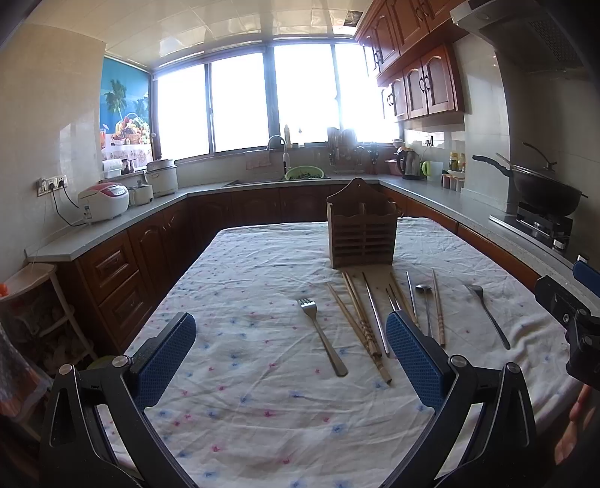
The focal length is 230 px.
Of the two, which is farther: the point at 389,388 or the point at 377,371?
the point at 377,371

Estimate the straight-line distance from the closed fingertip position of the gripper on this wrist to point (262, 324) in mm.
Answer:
230

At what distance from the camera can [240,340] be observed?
1.010 ft

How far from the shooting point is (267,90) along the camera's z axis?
193.1cm

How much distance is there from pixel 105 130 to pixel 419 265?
7.405 ft

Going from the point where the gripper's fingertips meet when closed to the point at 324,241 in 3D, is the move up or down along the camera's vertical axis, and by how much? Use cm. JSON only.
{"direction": "up", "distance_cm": 4.8}

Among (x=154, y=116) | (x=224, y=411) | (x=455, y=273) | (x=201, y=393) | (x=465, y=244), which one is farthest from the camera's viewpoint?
(x=154, y=116)

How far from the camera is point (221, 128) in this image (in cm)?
210.8

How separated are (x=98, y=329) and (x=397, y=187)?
5.629ft

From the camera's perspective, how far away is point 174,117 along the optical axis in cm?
203.2

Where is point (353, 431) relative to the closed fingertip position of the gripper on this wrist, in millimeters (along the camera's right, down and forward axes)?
(64, 147, 38)

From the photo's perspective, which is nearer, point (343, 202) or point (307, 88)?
point (343, 202)

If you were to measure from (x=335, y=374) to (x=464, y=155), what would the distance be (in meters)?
1.558

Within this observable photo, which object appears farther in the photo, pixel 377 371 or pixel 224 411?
pixel 377 371

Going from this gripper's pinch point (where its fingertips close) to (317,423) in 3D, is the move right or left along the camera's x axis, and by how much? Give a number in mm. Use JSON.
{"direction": "right", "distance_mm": 29}

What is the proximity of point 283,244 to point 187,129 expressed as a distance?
7.226ft

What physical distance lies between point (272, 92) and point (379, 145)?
3.848ft

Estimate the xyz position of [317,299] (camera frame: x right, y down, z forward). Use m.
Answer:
(0.050, 0.092, 0.391)

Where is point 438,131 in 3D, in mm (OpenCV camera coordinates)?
(1175, -899, 1376)

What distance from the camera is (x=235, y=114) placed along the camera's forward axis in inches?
80.70

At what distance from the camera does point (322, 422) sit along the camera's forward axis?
0.604ft

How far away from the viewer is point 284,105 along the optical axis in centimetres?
200.1

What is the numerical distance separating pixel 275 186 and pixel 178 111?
62.63 inches

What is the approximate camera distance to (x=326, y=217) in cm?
163.8

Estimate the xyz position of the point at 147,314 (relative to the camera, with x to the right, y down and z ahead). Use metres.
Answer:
(-0.784, 0.378, 1.080)

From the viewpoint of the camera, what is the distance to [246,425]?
18.3cm

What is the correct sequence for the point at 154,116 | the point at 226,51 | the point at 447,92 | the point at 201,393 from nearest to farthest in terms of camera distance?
the point at 201,393, the point at 447,92, the point at 226,51, the point at 154,116
